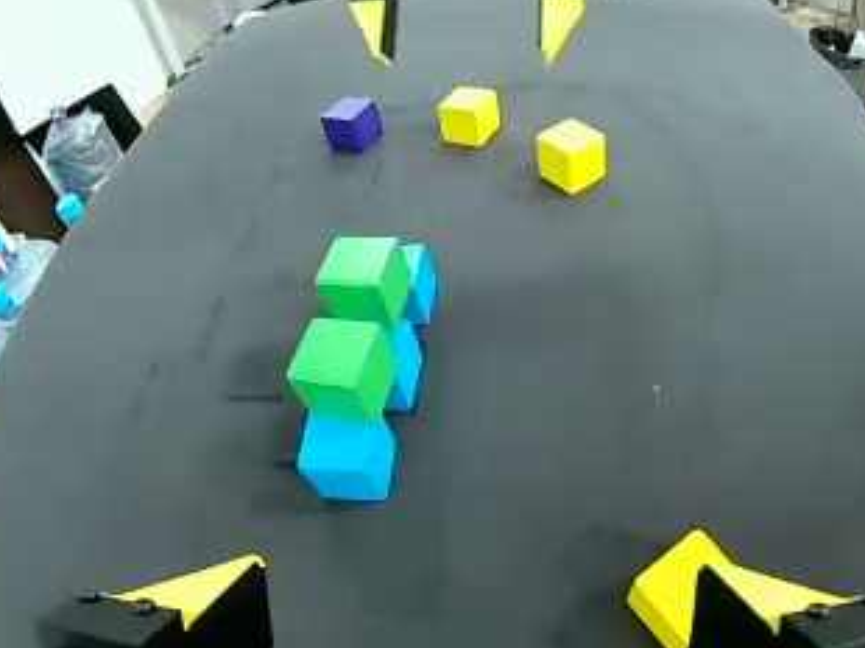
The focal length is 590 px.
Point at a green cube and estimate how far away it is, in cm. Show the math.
Location: (344, 367)
Edges: (288, 370), (392, 370)
Size in the image = 392 - 288 = 104 px
Physical size ≈ 4.0 cm
Distance from the camera = focal length × physical size / size in the image = 590 × 4.0 / 104 = 22.7 cm
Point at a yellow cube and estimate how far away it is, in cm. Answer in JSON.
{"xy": [573, 152], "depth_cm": 32.1}
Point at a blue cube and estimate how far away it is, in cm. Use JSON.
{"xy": [350, 453], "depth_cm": 22.3}
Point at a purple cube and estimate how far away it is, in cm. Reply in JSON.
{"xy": [350, 124], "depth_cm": 38.5}
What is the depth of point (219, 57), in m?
0.613
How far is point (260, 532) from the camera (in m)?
0.240
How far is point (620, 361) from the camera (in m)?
0.268
